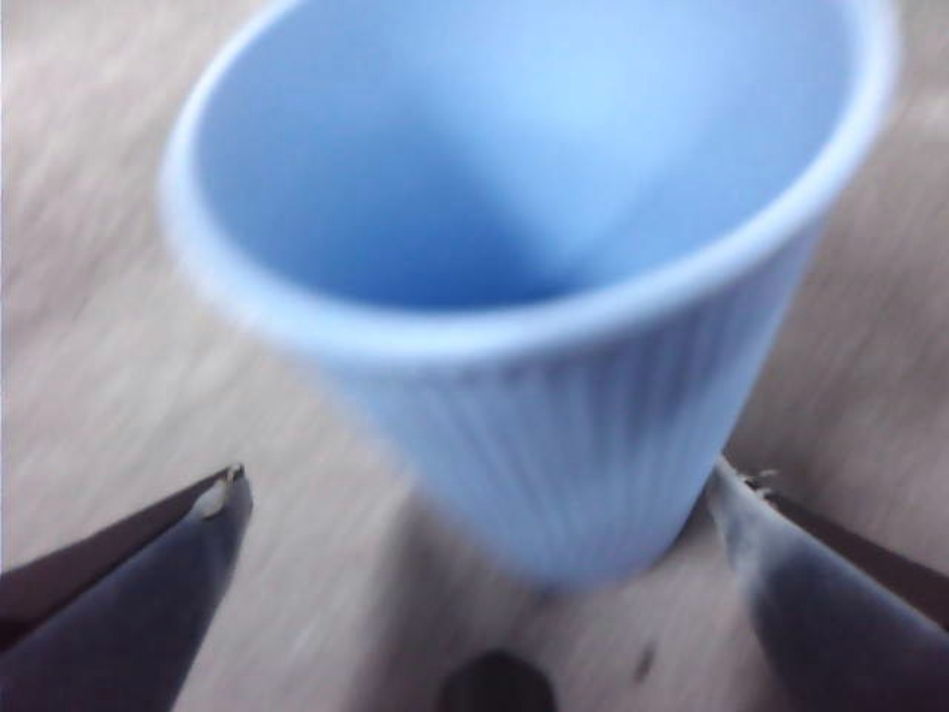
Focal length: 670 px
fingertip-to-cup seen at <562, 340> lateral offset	Right 6 mm
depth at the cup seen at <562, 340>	56 mm
